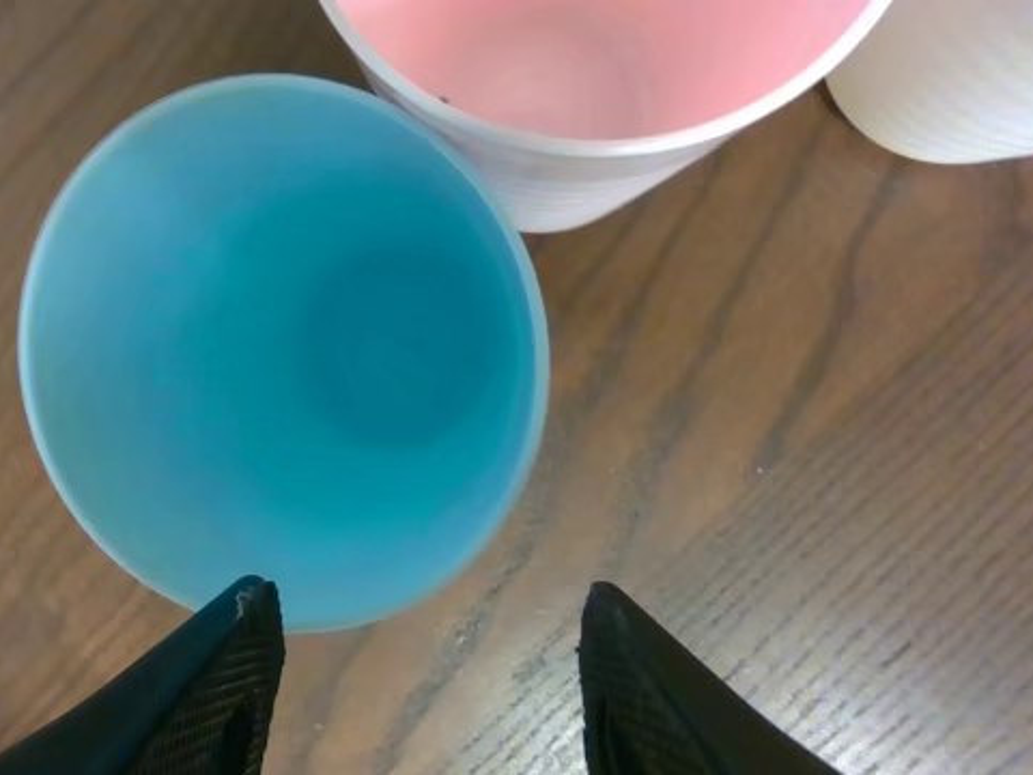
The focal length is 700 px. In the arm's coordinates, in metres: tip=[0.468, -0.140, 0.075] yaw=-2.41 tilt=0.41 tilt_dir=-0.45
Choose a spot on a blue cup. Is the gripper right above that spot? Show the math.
Blue cup: at (302, 388)
Going straight down, the gripper lands at: (477, 505)
Gap right in the image: about -0.041 m
Gap up in the image: about 0.030 m
Image right, in the arm's axes = (cos(yaw), sin(yaw)) = (cos(-2.41), sin(-2.41)) = (-0.744, -0.668)
Image up, in the arm's axes = (-sin(yaw), cos(yaw)) = (0.668, -0.744)
Move = gap right * image right + gap up * image up = -0.041 * (-0.744, -0.668) + 0.030 * (0.668, -0.744) = (0.051, 0.005) m
Target = tip + move = (0.468, -0.140) + (0.051, 0.005) = (0.519, -0.135) m
Distance to move = sqrt(0.051^2 + 0.005^2) = 0.051 m
Lined up (within 0.02 m)? 0.051 >= 0.02, so no
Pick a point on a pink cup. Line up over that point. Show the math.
Pink cup: at (584, 93)
Going straight down, the gripper lands at: (477, 505)
Gap right in the image: about 0.024 m
Gap up in the image: about 0.100 m
Image right, in the arm's axes = (cos(yaw), sin(yaw)) = (cos(-2.41), sin(-2.41)) = (-0.744, -0.668)
Image up, in the arm's axes = (-sin(yaw), cos(yaw)) = (0.668, -0.744)
Move = gap right * image right + gap up * image up = 0.024 * (-0.744, -0.668) + 0.100 * (0.668, -0.744) = (0.049, -0.090) m
Target = tip + move = (0.468, -0.140) + (0.049, -0.090) = (0.517, -0.230) m
Distance to move = sqrt(0.049^2 + (-0.090)^2) = 0.102 m
Lined up before moving (within 0.02 m)? 0.102 >= 0.02, so no
